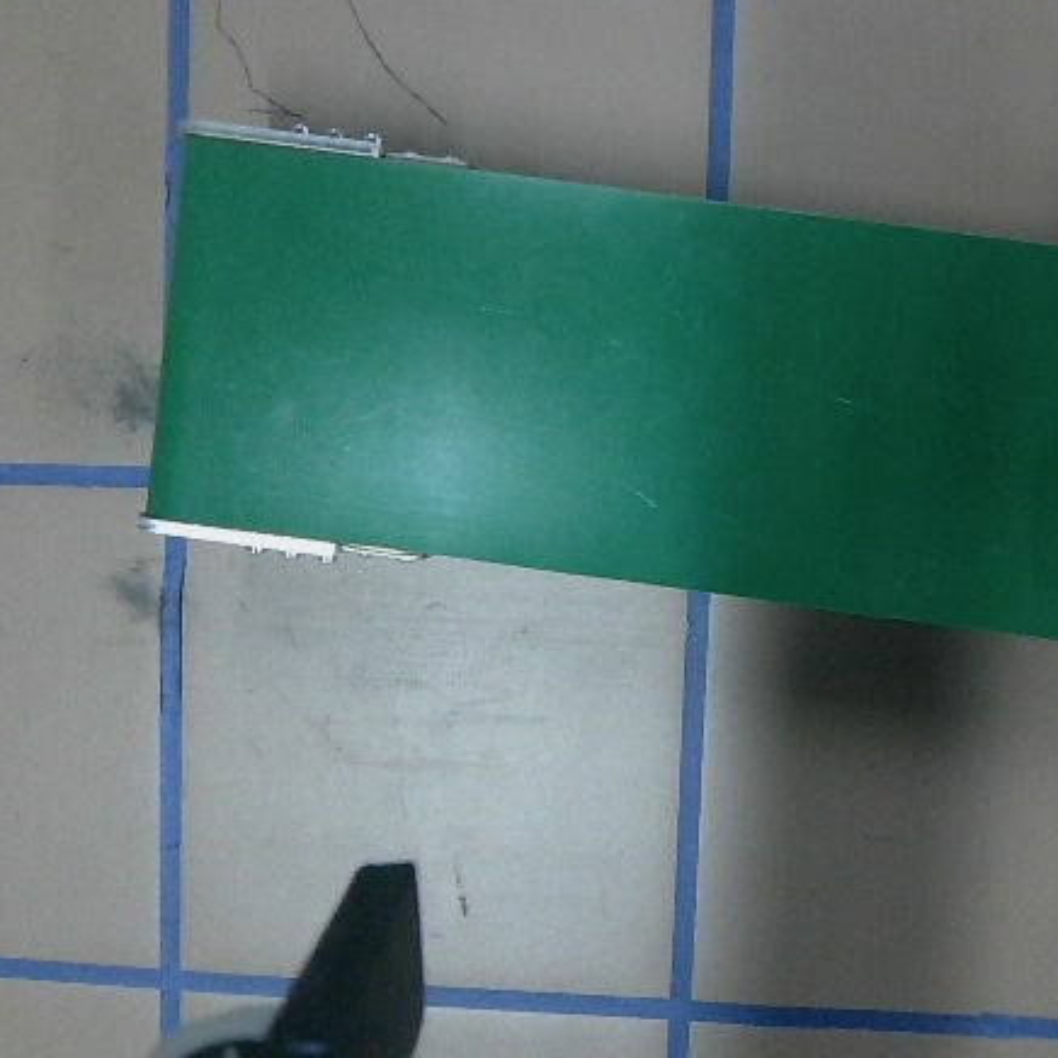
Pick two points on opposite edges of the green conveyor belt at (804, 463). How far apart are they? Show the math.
Physical size: about 14.7 cm
Endpoints: (787, 599), (836, 219)
Size in the image = sqrt((836 - 787)^2 + (599 - 219)^2) = 383 px
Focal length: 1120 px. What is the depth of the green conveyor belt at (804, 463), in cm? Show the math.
Depth = focal length * physical size / size in the image = 1120 * 14.7 / 383 = 43.0 cm
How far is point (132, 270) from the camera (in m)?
0.507
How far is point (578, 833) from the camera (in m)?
0.517
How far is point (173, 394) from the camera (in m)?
0.435
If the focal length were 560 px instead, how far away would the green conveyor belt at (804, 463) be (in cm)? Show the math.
Depth = focal length * physical size / size in the image = 560 * 14.7 / 383 = 21.5 cm
